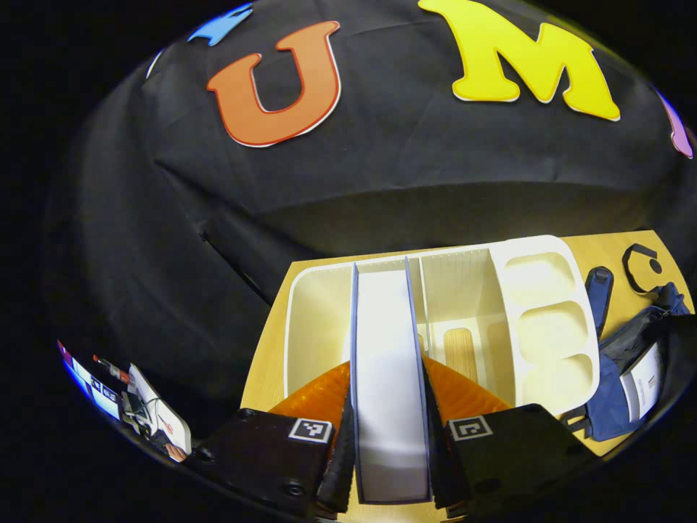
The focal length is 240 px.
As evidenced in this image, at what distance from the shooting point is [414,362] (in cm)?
11.5

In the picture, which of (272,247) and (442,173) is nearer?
(442,173)

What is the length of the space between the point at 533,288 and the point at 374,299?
0.184 meters

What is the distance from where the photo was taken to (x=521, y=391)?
0.457ft

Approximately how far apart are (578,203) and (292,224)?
66.1 centimetres

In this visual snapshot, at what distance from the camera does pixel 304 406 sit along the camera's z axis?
0.085m

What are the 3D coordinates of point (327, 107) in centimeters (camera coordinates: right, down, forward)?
(-5.6, -31.6, 33.2)

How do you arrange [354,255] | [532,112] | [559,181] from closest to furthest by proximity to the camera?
[532,112] → [559,181] → [354,255]

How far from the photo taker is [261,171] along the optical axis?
17.74 inches

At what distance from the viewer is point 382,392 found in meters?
0.103

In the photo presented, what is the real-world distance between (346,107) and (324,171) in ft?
0.503

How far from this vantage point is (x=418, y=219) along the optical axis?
0.440 metres

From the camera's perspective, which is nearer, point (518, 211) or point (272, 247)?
point (518, 211)

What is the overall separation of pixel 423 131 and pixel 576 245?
44.7 centimetres

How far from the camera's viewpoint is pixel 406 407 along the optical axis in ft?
0.304

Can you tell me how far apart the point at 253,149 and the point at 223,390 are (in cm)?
96.3

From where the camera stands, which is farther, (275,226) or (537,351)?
(275,226)

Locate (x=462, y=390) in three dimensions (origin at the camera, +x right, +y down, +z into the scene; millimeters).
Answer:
(52, 72, 85)

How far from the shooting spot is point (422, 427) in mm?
81

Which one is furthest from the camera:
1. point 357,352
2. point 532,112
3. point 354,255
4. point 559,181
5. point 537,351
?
point 354,255

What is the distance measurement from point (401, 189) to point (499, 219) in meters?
0.215

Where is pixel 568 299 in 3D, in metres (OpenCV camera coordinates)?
(0.227, 0.046, 0.155)

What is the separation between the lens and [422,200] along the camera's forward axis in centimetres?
40.7
